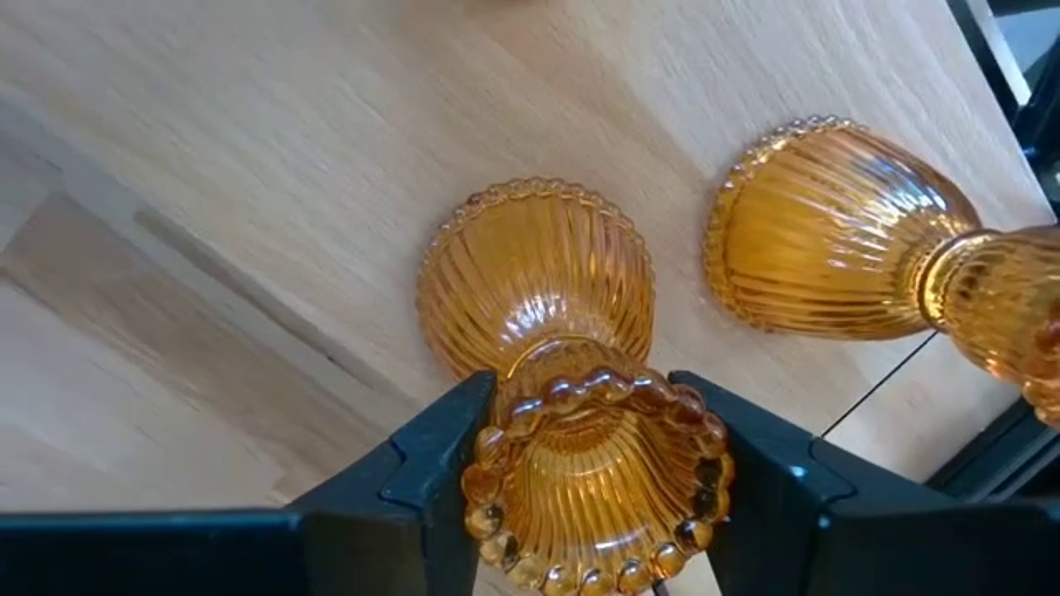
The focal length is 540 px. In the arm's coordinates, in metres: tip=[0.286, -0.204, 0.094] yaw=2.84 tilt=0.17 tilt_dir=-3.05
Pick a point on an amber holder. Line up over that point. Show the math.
Amber holder: at (547, 315)
Where the gripper would land: (590, 391)
Offset right in the picture ~ -0.006 m
Offset up in the picture ~ 0.012 m
Picture right, in the arm's axes = (cos(yaw), sin(yaw)) = (cos(2.84), sin(2.84)) = (-0.955, 0.297)
Picture up, in the arm's axes = (-sin(yaw), cos(yaw)) = (-0.297, -0.955)
Move = offset right * picture right + offset up * picture up = -0.006 * (-0.955, 0.297) + 0.012 * (-0.297, -0.955) = (0.002, -0.013) m
New position = tip + move = (0.286, -0.204) + (0.002, -0.013) = (0.288, -0.217) m
Distance to move = sqrt(0.002**2 + (-0.013)**2) = 0.013 m
Lined up to begin with (within 0.02 m)? 0.013 < 0.02, so yes
